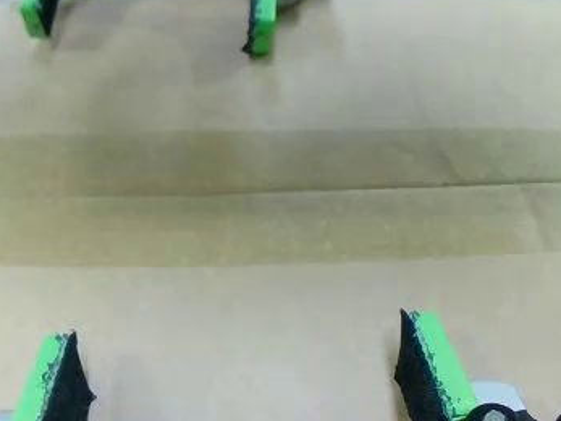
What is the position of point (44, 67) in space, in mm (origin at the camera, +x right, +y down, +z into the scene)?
(-96, -59, 225)

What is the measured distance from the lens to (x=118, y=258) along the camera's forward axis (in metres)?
0.17

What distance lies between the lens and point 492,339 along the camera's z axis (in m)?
0.16

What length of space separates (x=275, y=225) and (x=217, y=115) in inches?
2.06

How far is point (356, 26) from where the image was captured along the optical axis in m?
0.25

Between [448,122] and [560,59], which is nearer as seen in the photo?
[448,122]

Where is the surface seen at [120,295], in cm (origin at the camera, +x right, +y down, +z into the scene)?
(-4.6, 2.5, 16.5)

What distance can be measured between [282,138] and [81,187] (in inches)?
2.80

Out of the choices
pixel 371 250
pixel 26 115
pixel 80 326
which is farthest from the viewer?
pixel 26 115

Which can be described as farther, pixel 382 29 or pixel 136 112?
pixel 382 29

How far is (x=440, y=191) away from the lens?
195 mm

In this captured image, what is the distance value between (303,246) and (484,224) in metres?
0.06

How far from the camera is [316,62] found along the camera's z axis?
0.23 meters

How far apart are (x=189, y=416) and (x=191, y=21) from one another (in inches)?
6.63

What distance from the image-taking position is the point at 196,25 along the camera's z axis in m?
0.24

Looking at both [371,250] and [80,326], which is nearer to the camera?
[80,326]

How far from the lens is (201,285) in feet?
0.55

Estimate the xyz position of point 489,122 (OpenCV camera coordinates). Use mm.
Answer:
(81, -33, 216)

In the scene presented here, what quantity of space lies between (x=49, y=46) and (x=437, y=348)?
0.20 meters

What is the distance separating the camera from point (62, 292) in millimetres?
164

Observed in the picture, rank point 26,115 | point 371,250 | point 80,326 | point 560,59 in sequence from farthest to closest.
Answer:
point 560,59, point 26,115, point 371,250, point 80,326

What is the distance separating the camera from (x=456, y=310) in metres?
0.17

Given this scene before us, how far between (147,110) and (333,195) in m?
0.08
